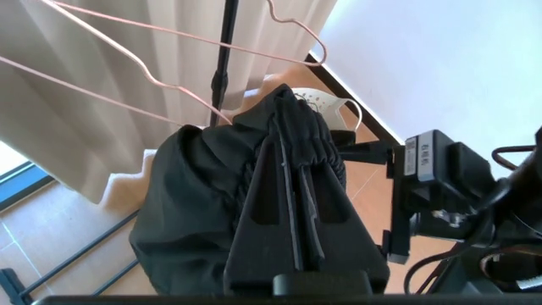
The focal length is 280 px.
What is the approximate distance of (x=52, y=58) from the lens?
1.817 ft

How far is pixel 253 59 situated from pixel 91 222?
0.99 m

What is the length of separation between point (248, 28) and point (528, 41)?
993mm

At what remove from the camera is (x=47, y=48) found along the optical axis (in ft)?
1.74

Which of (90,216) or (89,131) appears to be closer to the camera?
(89,131)

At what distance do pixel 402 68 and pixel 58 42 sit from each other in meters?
1.36

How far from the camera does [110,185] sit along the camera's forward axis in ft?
4.04

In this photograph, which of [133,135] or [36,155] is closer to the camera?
[36,155]

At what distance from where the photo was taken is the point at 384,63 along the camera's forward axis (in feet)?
4.60

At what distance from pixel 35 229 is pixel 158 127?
0.63 m

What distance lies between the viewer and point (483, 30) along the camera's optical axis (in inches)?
40.90

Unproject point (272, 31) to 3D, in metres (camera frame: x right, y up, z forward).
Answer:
(0.018, 0.514, 1.168)

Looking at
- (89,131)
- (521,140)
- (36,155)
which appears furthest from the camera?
(521,140)

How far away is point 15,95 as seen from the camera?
22.95 inches

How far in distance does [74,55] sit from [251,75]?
2.962 feet

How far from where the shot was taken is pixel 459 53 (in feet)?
3.74

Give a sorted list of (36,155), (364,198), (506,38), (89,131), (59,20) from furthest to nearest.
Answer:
1. (364,198)
2. (506,38)
3. (89,131)
4. (36,155)
5. (59,20)

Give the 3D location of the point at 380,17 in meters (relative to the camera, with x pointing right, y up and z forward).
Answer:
(0.524, 0.631, 1.276)

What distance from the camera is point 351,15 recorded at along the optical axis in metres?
1.37

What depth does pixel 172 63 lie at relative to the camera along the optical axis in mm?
916

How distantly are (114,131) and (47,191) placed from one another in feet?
1.88

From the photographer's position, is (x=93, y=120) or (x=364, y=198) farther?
(x=364, y=198)

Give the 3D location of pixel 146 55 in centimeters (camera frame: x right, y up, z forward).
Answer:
(-32.7, 26.4, 74.2)
